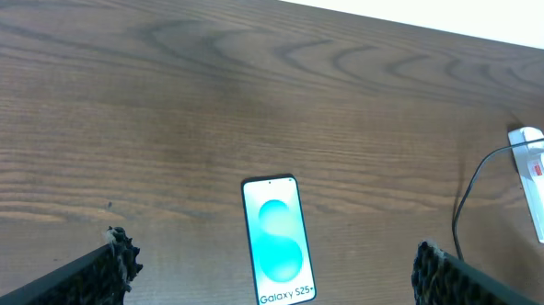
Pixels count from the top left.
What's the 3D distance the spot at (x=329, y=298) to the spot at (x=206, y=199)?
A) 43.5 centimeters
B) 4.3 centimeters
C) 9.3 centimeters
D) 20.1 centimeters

D

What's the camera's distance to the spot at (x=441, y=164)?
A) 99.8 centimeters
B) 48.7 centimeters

B

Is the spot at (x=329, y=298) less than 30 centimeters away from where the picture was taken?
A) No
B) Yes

A

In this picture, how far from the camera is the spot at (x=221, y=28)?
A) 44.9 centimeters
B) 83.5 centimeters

A

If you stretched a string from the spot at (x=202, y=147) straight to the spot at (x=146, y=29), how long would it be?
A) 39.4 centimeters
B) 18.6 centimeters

B

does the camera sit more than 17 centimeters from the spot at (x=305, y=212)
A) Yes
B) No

A

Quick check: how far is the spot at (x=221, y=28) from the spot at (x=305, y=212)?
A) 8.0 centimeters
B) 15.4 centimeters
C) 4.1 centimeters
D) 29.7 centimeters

D

